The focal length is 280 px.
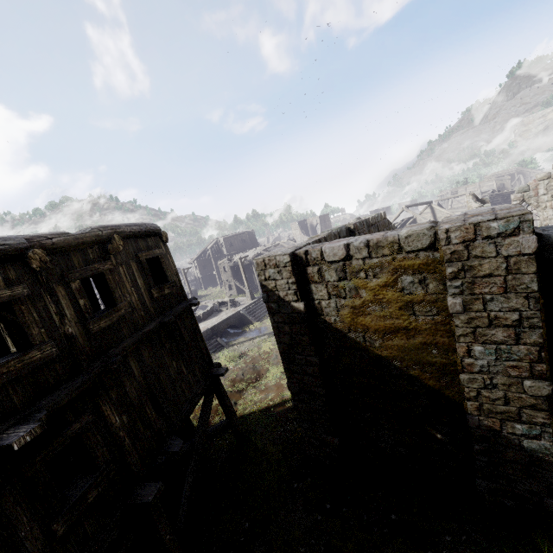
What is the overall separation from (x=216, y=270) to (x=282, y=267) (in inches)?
1736

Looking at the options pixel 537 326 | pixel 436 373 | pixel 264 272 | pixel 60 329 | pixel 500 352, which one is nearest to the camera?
pixel 537 326

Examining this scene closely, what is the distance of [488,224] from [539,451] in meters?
4.49

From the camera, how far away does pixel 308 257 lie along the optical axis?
7.25 metres

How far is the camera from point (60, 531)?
4570 millimetres

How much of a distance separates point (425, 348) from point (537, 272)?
8.33 ft

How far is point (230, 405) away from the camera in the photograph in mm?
11031

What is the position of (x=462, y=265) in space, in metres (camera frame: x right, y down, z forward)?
(3.42, -0.20, 5.08)

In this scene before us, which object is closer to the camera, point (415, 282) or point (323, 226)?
point (415, 282)

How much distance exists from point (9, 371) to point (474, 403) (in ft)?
28.2

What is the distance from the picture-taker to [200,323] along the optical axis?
86.3 feet

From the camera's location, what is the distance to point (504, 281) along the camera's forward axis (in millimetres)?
4812

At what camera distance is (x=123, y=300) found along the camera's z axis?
7.27 m

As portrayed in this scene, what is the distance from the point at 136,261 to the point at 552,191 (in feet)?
81.0

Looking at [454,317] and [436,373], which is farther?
[436,373]

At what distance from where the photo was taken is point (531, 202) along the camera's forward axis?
1870cm

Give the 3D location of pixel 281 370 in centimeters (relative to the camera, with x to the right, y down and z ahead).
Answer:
(31, 615, 1812)

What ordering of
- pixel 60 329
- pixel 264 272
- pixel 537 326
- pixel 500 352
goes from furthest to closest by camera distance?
pixel 264 272
pixel 60 329
pixel 500 352
pixel 537 326

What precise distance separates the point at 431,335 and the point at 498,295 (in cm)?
158

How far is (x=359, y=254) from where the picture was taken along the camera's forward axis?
21.1 ft

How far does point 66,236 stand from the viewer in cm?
611

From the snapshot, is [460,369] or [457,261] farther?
[460,369]

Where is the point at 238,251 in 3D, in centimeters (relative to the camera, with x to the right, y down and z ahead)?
(-672, -456, 4944)
